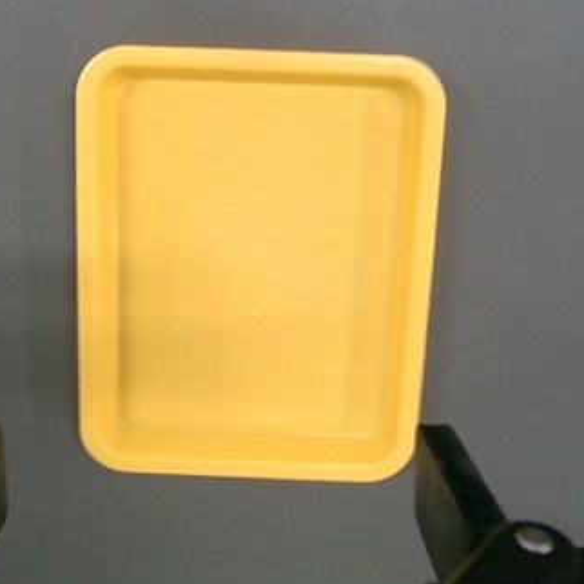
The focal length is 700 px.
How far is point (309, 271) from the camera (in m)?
0.554
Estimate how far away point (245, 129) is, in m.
0.534
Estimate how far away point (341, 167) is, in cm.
53.8
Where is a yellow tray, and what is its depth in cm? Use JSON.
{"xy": [260, 185], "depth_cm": 54.2}
